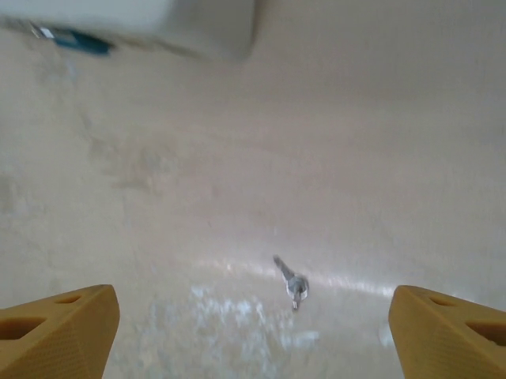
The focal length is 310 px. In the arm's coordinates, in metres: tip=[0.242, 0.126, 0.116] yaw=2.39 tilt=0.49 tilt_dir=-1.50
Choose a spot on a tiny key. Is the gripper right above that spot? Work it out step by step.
Tiny key: at (292, 282)
Spot straight below the gripper: (318, 219)
Gap right in the picture: about -0.016 m
Gap up in the picture: about -0.045 m
Picture right, in the arm's axes = (cos(yaw), sin(yaw)) = (cos(2.39), sin(2.39)) = (-0.731, 0.683)
Picture up, in the arm's axes = (-sin(yaw), cos(yaw)) = (-0.683, -0.731)
Move = gap right * picture right + gap up * picture up = -0.016 * (-0.731, 0.683) + (-0.045) * (-0.683, -0.731) = (0.042, 0.022) m
Target = tip + move = (0.242, 0.126) + (0.042, 0.022) = (0.284, 0.148) m
Length of the move = sqrt(0.042^2 + 0.022^2) = 0.047 m
Lined up (within 0.02 m)? 0.047 >= 0.02, so no
